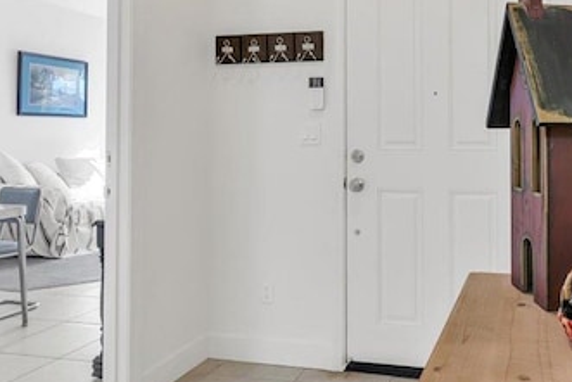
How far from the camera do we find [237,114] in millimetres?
2995

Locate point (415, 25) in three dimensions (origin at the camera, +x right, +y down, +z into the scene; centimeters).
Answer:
(61, -79, 260)

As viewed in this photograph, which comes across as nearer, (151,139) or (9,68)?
(151,139)

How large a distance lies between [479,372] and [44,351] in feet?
9.97

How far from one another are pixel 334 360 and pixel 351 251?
0.53 m

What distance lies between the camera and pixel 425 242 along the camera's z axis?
8.73 feet

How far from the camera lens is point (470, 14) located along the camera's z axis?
8.18 feet

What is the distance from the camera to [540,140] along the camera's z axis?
102 cm

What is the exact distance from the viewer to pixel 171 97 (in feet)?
9.10

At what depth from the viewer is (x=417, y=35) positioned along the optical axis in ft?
8.52

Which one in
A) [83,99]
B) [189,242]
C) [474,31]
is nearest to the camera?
[474,31]

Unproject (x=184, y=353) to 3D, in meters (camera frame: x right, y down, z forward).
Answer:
(-0.47, 0.77, 2.92)

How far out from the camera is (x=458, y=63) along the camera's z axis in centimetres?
253

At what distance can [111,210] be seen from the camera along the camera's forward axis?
8.40 ft

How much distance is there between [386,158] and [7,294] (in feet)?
10.4

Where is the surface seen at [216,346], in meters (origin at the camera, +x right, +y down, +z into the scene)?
(-0.33, 0.79, 3.10)

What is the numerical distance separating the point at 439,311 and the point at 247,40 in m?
1.63

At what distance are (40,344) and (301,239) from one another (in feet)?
5.33

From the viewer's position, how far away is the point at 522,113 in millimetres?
1145

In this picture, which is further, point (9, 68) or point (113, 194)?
point (9, 68)

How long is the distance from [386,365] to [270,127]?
129 centimetres

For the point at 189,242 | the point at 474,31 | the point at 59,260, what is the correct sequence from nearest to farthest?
1. the point at 474,31
2. the point at 189,242
3. the point at 59,260

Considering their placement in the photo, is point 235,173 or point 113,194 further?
point 235,173
